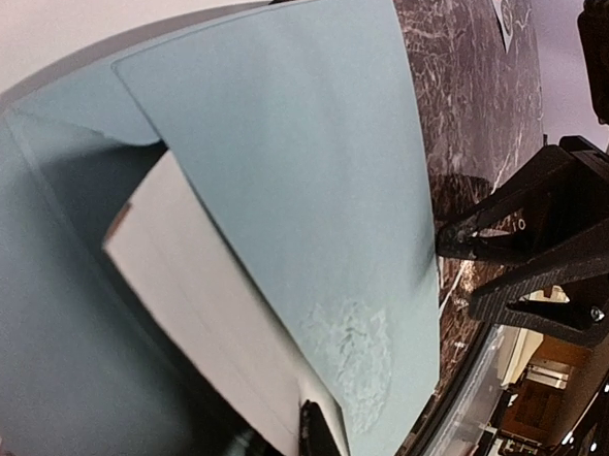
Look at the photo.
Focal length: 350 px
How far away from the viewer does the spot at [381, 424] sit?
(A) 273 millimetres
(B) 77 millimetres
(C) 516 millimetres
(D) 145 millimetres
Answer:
D
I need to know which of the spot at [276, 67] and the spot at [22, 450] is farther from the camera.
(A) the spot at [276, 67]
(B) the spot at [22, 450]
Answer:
A
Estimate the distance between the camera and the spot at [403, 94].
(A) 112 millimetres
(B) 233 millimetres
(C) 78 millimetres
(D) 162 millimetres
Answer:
A
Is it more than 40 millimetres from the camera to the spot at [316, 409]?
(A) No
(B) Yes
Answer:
B
